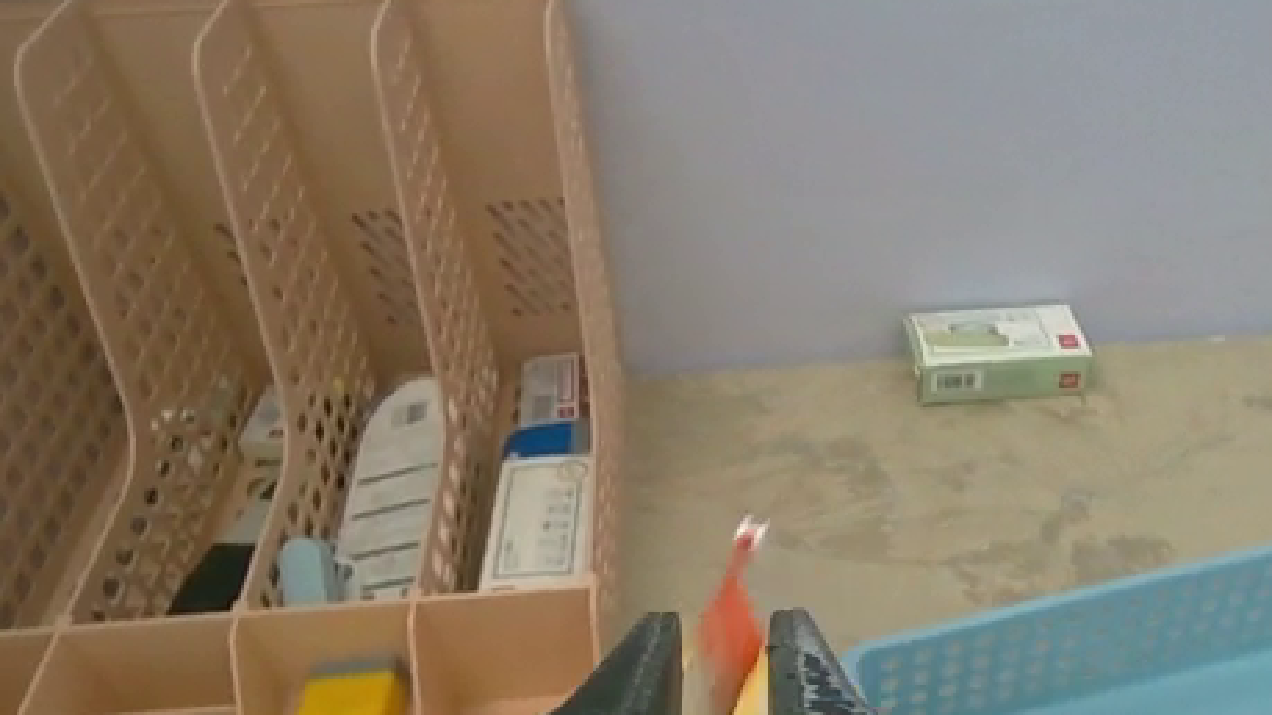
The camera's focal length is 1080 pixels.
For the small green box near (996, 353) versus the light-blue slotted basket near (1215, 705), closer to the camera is the light-blue slotted basket.
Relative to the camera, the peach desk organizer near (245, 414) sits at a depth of 26.7 inches.
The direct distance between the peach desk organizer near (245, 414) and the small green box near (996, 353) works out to 18.8 inches.
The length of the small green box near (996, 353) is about 4.5 inches.
